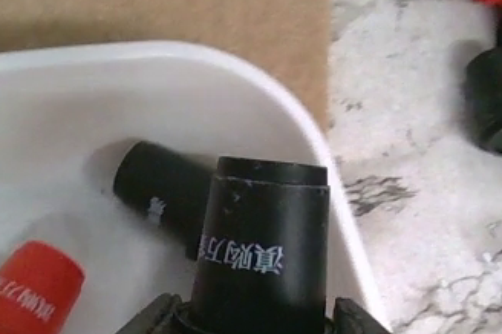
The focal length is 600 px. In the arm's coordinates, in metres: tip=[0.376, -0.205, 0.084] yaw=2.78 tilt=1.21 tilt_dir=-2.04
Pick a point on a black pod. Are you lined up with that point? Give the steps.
Black pod: at (253, 319)
Where the gripper would land if lowered vertically: (239, 308)
Gap right in the image ≈ -0.003 m
Gap up in the image ≈ -0.008 m
Image right, in the arm's axes = (cos(yaw), sin(yaw)) = (cos(2.78), sin(2.78)) = (-0.935, 0.354)
Image up, in the arm's axes = (-sin(yaw), cos(yaw)) = (-0.354, -0.935)
Move = gap right · image right + gap up · image up = -0.003 · (-0.935, 0.354) + (-0.008) · (-0.354, -0.935) = (0.006, 0.006) m
New position = tip + move = (0.376, -0.205) + (0.006, 0.006) = (0.382, -0.199) m
Distance to move = √(0.006² + 0.006²) = 0.008 m
Lined up (within 0.02 m)? 0.008 < 0.02, so yes
